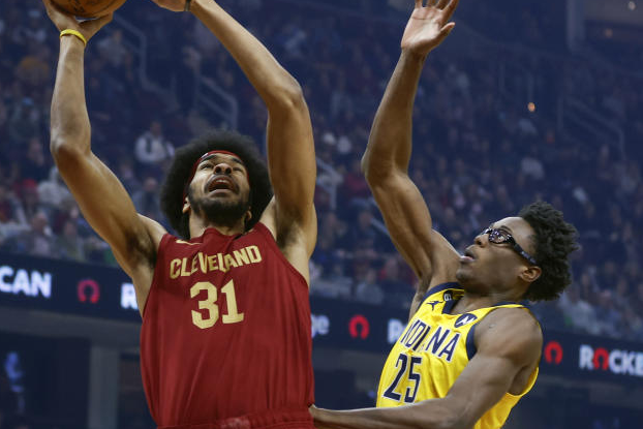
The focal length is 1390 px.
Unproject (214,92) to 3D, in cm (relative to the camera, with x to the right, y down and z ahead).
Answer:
(-159, -182, 2060)

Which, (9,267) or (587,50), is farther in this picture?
(587,50)

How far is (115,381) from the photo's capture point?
60.4ft

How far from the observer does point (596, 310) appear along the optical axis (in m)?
19.9

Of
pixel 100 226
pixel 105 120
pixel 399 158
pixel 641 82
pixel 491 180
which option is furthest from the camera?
pixel 641 82

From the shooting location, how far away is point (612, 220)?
23085mm

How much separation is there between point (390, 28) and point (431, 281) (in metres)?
19.9

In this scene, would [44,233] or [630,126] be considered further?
[630,126]

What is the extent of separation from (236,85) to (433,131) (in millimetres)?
3620

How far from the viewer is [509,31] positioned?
26.8 metres

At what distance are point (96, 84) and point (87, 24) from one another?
576 inches

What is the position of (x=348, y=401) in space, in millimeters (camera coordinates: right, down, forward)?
(391, 2676, 19815)

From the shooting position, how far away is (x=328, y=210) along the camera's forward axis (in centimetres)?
1909

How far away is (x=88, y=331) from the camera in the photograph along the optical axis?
57.9ft

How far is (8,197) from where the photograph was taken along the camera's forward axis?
15476 mm

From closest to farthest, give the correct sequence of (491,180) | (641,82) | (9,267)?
(9,267), (491,180), (641,82)

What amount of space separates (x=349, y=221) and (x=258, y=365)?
15270 mm

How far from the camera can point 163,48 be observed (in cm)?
2078

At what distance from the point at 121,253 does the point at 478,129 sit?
19746mm

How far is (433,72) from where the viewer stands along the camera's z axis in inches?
964

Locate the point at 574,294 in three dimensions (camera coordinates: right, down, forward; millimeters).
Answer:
(3766, 1188, 20788)

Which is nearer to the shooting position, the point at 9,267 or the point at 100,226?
the point at 100,226

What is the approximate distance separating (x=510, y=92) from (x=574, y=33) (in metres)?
2.99
